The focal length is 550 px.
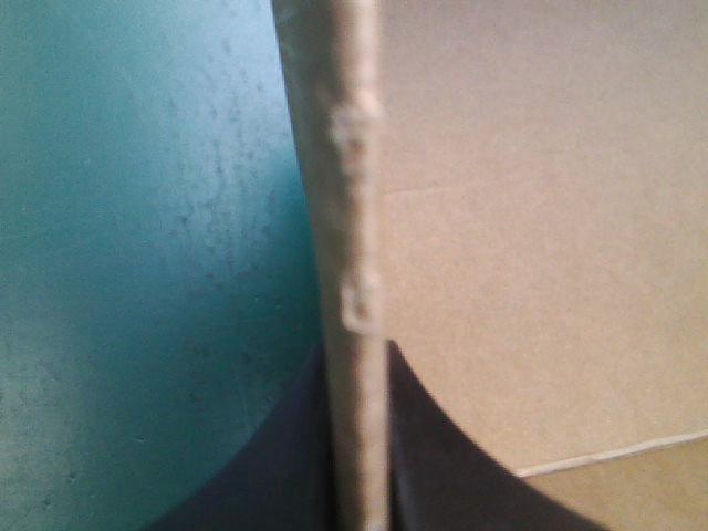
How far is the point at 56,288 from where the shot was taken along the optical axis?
0.22 m

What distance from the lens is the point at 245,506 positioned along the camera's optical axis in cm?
6.3

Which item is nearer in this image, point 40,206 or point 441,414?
point 441,414

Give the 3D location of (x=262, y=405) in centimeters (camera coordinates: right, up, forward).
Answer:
(-3.7, -7.2, 23.7)

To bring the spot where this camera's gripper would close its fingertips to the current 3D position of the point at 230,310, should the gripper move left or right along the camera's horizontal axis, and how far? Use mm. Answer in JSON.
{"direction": "left", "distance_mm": 53}

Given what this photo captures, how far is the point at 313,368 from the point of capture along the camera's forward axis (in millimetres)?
102

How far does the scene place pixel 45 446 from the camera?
0.22 m

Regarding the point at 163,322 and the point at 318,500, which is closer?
the point at 318,500

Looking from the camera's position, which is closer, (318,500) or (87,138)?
(318,500)

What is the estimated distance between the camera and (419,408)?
0.286 ft

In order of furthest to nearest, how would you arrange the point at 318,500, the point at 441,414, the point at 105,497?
the point at 105,497 > the point at 441,414 > the point at 318,500

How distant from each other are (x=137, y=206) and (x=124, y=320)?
0.157ft

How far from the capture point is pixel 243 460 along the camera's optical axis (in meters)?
0.07

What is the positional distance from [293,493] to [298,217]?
18.4 cm

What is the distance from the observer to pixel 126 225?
0.23 m

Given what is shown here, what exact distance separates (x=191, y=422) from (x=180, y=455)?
0.01 metres

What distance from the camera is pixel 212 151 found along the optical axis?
9.40 inches

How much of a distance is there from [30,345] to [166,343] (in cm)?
5.1

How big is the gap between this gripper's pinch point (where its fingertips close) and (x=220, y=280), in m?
0.13

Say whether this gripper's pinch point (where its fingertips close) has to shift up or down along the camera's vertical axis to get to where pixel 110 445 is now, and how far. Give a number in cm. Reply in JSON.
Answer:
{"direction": "down", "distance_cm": 5.3}

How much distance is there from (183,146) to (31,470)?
5.65 inches

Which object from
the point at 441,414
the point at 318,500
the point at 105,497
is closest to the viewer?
the point at 318,500

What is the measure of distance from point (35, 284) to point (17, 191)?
0.04 m

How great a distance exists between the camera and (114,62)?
0.23m

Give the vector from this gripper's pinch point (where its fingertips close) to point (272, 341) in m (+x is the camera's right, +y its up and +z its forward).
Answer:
(-0.035, -0.014, 0.120)

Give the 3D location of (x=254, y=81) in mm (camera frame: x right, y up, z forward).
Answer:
(-42, 70, 244)

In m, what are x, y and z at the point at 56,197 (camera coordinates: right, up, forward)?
(-0.119, 0.017, 0.226)
